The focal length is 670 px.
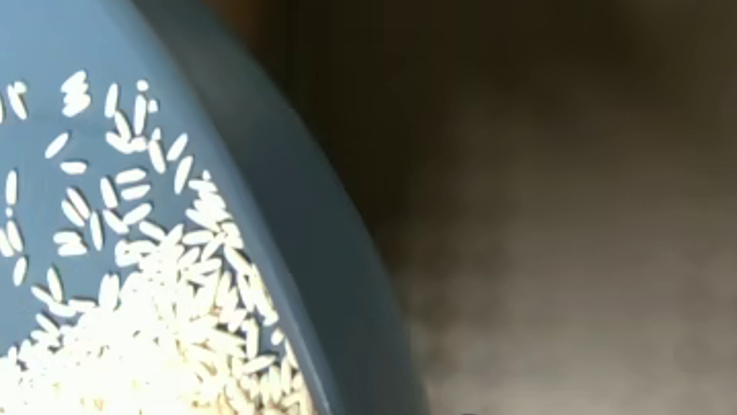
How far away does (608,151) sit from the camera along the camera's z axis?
199mm

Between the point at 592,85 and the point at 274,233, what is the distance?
16.3cm

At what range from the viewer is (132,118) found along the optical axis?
11.9cm

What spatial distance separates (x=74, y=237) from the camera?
0.425 ft

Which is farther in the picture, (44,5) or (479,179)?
(479,179)

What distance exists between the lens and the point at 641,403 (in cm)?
19.2

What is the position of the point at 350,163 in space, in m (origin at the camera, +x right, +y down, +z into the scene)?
(-0.006, -0.015, 0.225)

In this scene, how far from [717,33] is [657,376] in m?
0.103

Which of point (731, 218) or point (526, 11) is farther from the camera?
point (526, 11)

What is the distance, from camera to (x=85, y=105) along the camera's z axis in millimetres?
122

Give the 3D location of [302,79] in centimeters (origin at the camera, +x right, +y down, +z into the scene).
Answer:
(-2.2, -4.4, 23.1)

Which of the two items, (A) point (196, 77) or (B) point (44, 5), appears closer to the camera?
(A) point (196, 77)

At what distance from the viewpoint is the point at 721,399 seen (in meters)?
0.186

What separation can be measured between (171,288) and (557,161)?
0.129 m

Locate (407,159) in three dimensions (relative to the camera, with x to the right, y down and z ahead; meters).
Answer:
(0.013, -0.016, 0.220)

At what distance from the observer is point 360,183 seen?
0.224 meters

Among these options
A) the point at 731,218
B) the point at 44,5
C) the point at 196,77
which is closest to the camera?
the point at 196,77

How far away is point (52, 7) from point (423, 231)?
0.130 m

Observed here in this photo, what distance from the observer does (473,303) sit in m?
0.211

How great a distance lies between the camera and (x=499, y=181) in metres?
0.210

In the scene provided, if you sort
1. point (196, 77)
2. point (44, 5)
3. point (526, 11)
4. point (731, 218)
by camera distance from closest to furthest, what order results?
point (196, 77)
point (44, 5)
point (731, 218)
point (526, 11)

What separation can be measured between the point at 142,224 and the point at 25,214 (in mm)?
29
